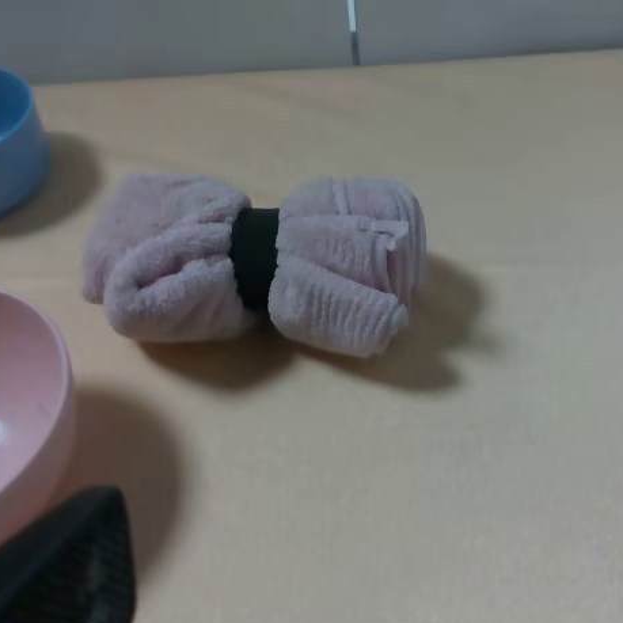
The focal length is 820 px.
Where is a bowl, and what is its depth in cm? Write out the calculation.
Location: (16, 143)
Edge pixels: (17, 76), (17, 205)
Size in the image = 205 - 76 = 129 px
True size ≈ 8.6 cm
Depth = focal length × true size / size in the image = 820 × 8.6 / 129 = 54.7 cm
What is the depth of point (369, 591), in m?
0.387
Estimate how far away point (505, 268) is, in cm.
52.0
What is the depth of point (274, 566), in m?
0.394
